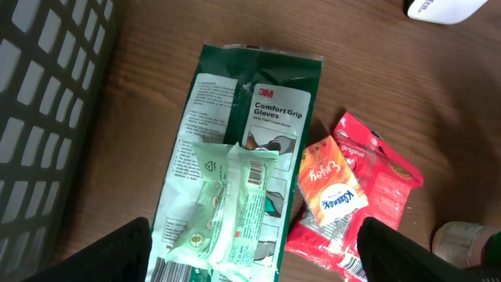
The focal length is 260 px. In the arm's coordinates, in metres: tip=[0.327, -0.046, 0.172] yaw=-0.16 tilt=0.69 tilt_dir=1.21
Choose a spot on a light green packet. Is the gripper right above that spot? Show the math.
Light green packet: at (216, 243)
Spot straight below the gripper: (227, 212)
Gap right in the image ~ -0.009 m
Gap up in the image ~ -0.025 m
Image right, in the arm's axes = (cos(yaw), sin(yaw)) = (cos(-0.16), sin(-0.16)) = (0.987, -0.159)
Image up, in the arm's axes = (-sin(yaw), cos(yaw)) = (0.159, 0.987)
Move = gap right * image right + gap up * image up = -0.009 * (0.987, -0.159) + (-0.025) * (0.159, 0.987) = (-0.013, -0.023) m
Target = tip + move = (0.327, -0.046) + (-0.013, -0.023) = (0.314, -0.069) m
Length of the move = sqrt((-0.013)**2 + (-0.023)**2) = 0.026 m
Lined up (within 0.02 m)? 0.026 >= 0.02, so no
